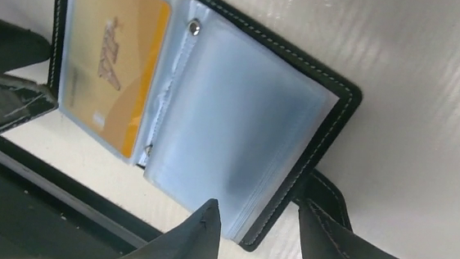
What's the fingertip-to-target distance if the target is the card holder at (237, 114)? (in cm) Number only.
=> 4.3
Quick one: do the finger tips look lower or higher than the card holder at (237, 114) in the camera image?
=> lower
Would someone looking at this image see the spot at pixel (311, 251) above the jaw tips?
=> no
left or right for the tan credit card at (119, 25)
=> left
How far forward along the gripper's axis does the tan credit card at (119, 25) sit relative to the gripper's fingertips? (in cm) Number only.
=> 6.3
